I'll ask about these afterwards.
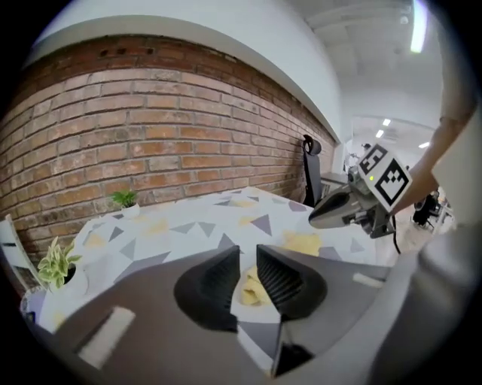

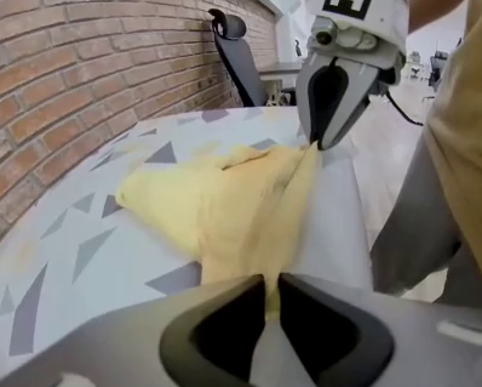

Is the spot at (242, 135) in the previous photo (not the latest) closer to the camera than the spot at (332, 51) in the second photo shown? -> No.
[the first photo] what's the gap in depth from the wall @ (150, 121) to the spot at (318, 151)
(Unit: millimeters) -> 620 millimetres.
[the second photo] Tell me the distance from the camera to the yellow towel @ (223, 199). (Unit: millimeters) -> 164 millimetres.
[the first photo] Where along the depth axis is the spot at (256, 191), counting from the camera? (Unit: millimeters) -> 590 millimetres.
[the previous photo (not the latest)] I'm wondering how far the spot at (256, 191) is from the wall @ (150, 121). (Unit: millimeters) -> 557 millimetres.
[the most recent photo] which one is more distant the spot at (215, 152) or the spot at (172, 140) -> The spot at (172, 140).
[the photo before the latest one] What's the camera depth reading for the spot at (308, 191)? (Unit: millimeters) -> 847 millimetres.
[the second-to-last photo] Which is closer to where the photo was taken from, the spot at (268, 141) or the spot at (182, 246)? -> The spot at (182, 246).
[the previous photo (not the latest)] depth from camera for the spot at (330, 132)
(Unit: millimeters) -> 1374 millimetres.
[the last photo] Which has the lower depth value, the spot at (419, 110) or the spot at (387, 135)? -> The spot at (387, 135).
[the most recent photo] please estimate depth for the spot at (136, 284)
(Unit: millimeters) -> 137 millimetres.
